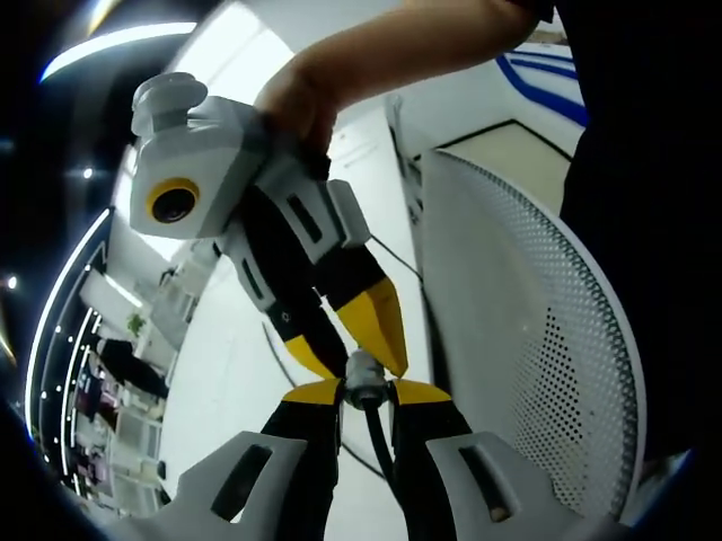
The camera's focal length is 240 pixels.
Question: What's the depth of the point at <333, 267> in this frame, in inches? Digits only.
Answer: 4.1

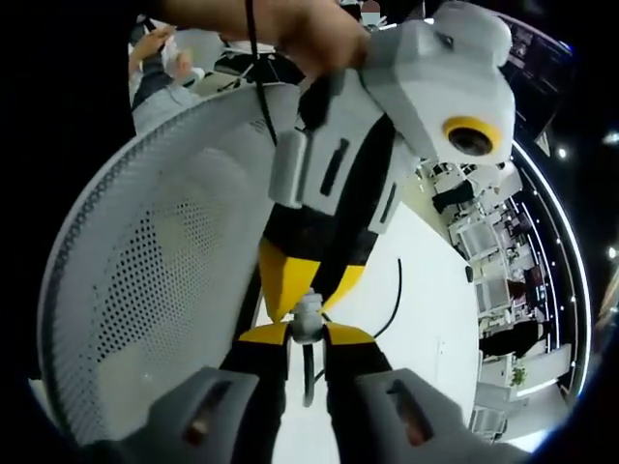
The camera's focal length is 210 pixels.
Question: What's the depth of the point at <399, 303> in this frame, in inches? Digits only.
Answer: 17.7

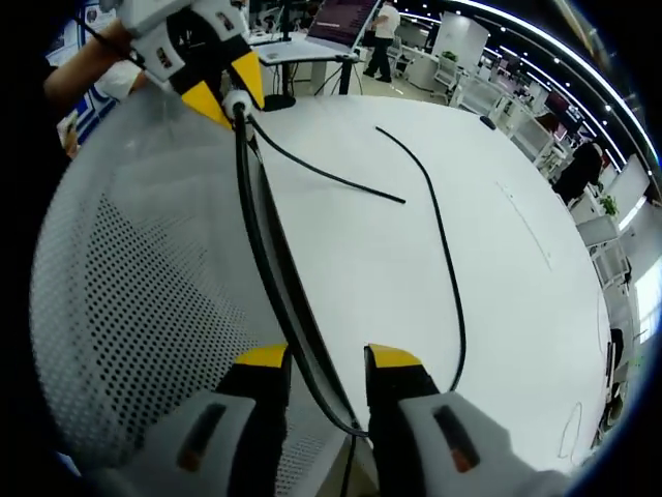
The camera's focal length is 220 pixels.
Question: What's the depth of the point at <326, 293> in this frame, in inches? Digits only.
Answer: 10.3

